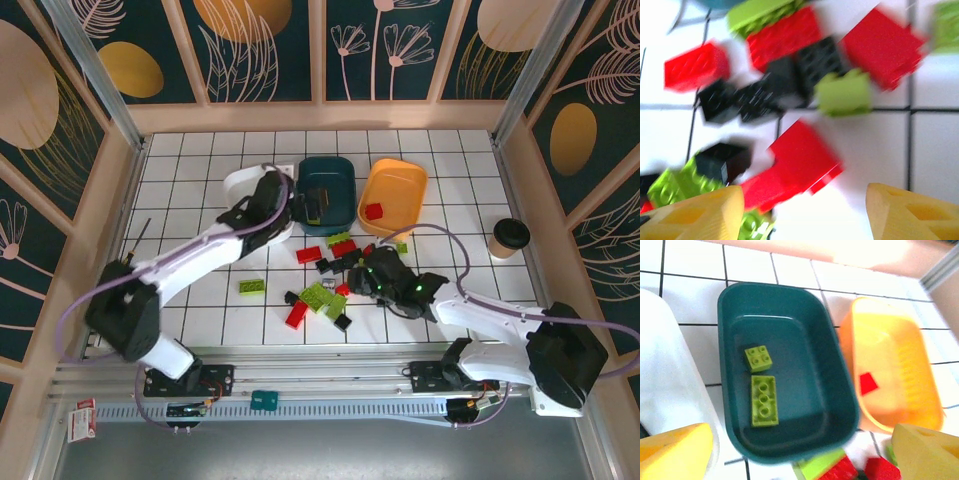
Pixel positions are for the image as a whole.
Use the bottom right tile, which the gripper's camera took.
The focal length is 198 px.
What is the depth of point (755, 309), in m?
0.326
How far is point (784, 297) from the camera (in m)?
0.321
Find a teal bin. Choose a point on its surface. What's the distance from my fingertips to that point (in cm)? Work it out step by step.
Where the fingertips would meet: pixel (801, 432), depth ≈ 9.4 cm
Teal bin: pixel (774, 287), depth ≈ 30.1 cm
Ahead = object depth - fingertip depth = 30.1 - 9.4 = 20.7 cm
Right of the fingertips ≈ -3.8 cm
Down from the fingertips ≈ -14.7 cm
Total distance = √(ahead² + right² + down²) = √(20.7² + (-3.8)² + (-14.7)²) = 25.7 cm
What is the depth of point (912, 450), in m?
0.078
